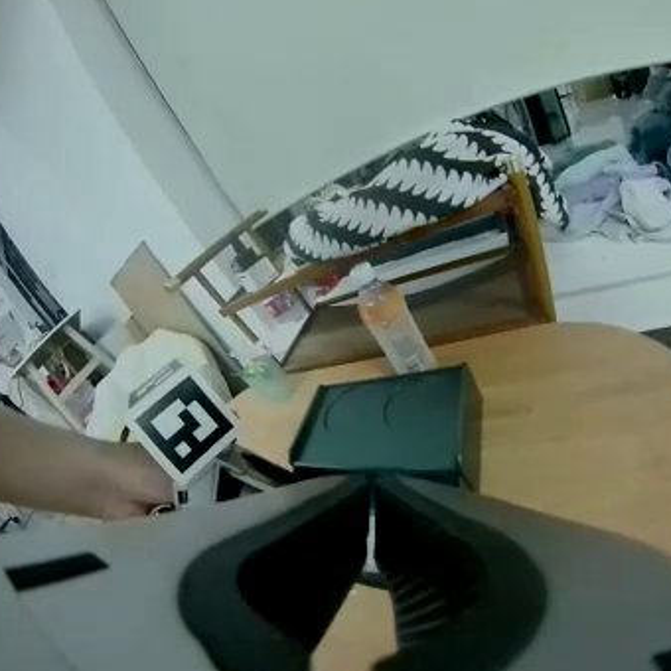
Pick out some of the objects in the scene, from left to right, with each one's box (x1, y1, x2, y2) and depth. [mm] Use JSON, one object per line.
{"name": "wooden chair", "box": [221, 172, 557, 371], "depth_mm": 576}
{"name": "black and white pillow", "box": [288, 116, 570, 262], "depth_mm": 349}
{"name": "dark green box", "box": [290, 365, 482, 489], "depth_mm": 342}
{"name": "small plastic bottle", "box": [349, 262, 436, 373], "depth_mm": 390}

